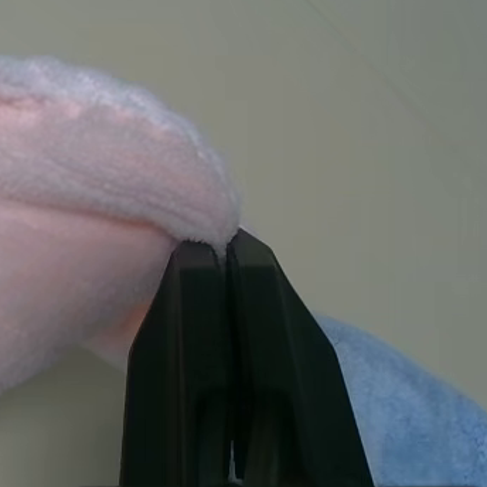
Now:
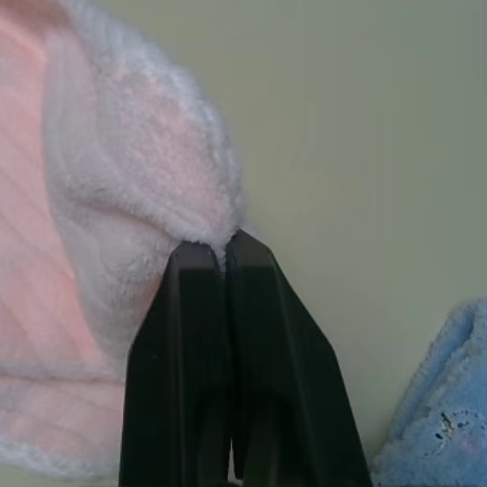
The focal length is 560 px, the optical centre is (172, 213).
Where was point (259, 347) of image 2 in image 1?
on the gripper
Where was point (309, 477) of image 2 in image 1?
on the gripper
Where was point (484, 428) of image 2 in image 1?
hidden
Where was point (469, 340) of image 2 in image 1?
hidden
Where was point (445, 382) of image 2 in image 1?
hidden
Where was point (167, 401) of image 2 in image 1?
on the gripper
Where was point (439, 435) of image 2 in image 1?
out of view
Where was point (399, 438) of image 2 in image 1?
out of view
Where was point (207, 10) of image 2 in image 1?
out of view
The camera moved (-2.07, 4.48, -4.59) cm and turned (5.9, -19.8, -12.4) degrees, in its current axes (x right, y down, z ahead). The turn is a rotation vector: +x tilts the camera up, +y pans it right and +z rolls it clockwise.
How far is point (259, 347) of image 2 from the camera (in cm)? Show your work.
Match in image 1: it moves with the camera, so can't triangulate
Depth ≈ 8.7 cm
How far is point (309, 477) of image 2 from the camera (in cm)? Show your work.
Match in image 1: it moves with the camera, so can't triangulate
Depth ≈ 7.0 cm
